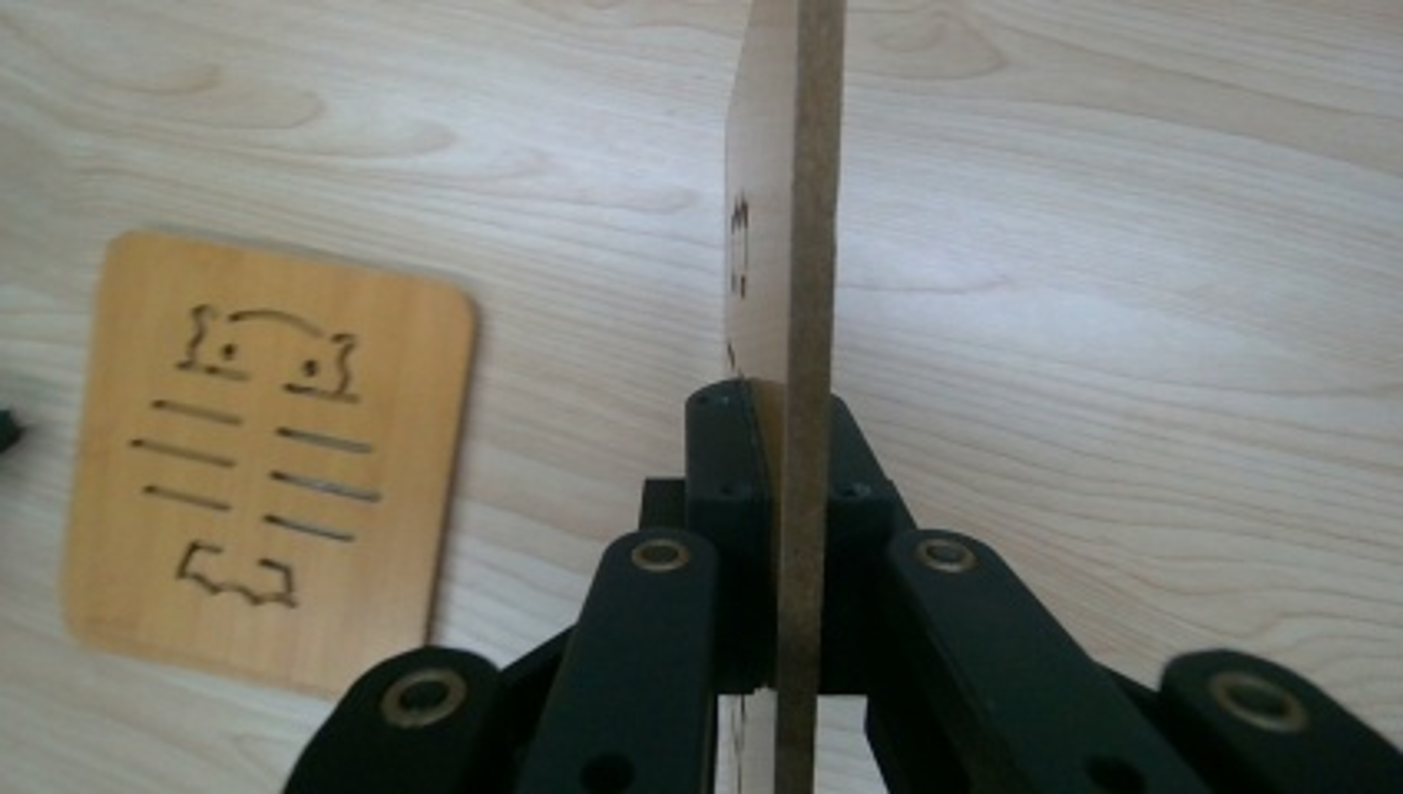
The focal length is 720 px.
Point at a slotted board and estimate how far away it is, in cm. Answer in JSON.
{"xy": [279, 362], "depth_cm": 23.9}
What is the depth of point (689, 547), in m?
0.076
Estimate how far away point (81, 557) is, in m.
0.252
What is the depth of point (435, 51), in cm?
23.8
